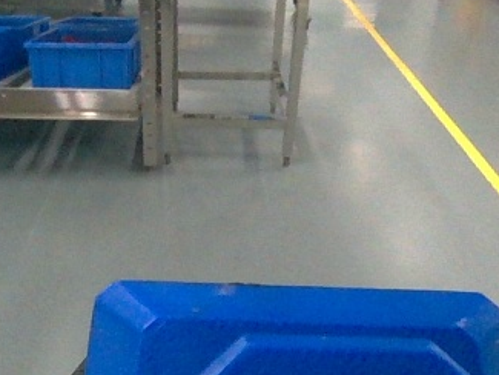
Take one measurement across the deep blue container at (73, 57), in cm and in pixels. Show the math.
Actual size ≈ 34.9 cm
Edges: (29, 57), (135, 57)
Size in pixels = 135 − 29 = 106 px
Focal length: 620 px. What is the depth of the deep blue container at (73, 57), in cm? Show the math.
Distance = focal length × actual size ÷ size in pixels = 620 × 34.9 ÷ 106 = 204.1 cm
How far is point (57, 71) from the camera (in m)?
2.079
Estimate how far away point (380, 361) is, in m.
0.065
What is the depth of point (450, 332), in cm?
6.7
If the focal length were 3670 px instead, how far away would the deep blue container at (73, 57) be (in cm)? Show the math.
Distance = focal length × actual size ÷ size in pixels = 3670 × 34.9 ÷ 106 = 1208.3 cm
